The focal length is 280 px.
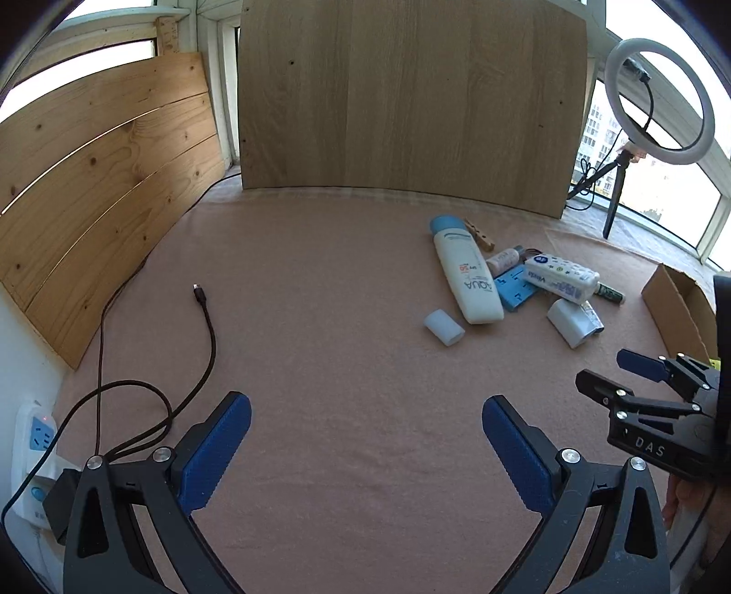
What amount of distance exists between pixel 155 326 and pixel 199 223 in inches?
7.29

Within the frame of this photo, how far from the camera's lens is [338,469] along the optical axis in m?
0.155

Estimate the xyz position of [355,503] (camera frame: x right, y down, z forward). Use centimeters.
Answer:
(-0.7, 11.6, 14.1)

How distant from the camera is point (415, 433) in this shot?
173 millimetres

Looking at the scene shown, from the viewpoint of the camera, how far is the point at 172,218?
0.331 metres

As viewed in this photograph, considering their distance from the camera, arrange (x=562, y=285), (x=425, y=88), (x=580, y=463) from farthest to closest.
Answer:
1. (x=425, y=88)
2. (x=562, y=285)
3. (x=580, y=463)

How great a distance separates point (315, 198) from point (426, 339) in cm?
26.8

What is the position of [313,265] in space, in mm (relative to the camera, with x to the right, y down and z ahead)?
(-54, -45, 277)

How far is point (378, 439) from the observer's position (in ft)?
0.557

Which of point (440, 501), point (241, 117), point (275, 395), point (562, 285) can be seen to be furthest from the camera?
point (241, 117)

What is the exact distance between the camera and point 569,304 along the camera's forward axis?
222mm

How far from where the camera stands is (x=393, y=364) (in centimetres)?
20.7

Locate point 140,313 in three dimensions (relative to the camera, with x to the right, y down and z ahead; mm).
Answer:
(-238, 2, 226)

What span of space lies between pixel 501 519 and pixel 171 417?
23.8 centimetres

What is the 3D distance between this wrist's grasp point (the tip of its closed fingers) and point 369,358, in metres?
0.079

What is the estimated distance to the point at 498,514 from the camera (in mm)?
132

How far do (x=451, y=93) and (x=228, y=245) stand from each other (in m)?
0.365

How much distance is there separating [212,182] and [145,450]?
17.74 inches

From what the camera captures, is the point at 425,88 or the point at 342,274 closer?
the point at 342,274

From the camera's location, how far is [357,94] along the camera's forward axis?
12.16 inches

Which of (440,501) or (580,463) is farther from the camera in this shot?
(440,501)

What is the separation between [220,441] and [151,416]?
0.150 metres

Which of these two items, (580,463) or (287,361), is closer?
(580,463)

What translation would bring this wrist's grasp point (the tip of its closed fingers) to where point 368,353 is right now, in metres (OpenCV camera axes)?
(0.002, -0.002, 0.082)

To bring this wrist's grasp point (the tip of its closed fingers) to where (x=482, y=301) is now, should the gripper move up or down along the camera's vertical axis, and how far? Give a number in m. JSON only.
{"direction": "up", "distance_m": 0.043}

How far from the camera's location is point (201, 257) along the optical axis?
0.932 feet

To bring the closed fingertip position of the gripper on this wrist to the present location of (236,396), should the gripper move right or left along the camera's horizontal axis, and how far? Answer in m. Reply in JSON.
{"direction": "left", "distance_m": 0.050}
